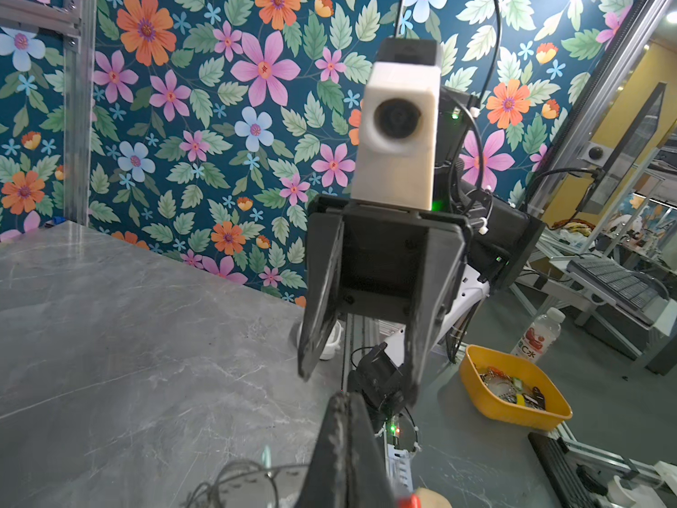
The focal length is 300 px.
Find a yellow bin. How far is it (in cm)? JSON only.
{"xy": [508, 365], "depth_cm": 79.4}
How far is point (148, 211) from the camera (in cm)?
77.0
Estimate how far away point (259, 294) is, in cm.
74.8
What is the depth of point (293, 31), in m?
0.609
